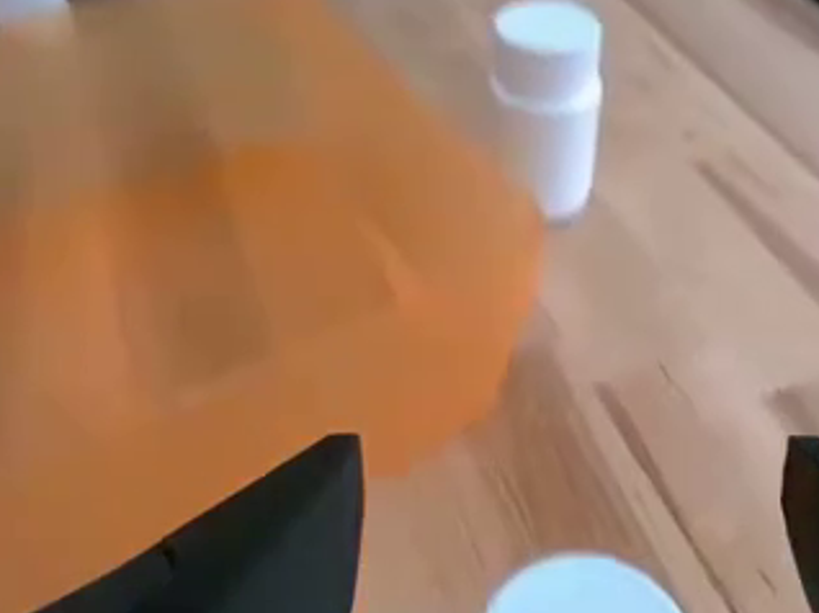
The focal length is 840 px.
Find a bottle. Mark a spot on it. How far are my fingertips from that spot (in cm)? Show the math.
Where the fingertips would meet: at (590, 469), depth ≈ 10.9 cm
Bottle: at (547, 27), depth ≈ 27.1 cm
Forward = object depth − fingertip depth = 27.1 − 10.9 = 16.2 cm
Right of the fingertips ≈ 0.2 cm
Down from the fingertips ≈ -11.5 cm
Total distance = √(forward² + right² + down²) = √(16.2² + 0.2² + (-11.5)²) = 19.9 cm
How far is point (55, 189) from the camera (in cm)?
30.5
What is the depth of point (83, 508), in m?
0.17
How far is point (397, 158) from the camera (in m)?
0.26
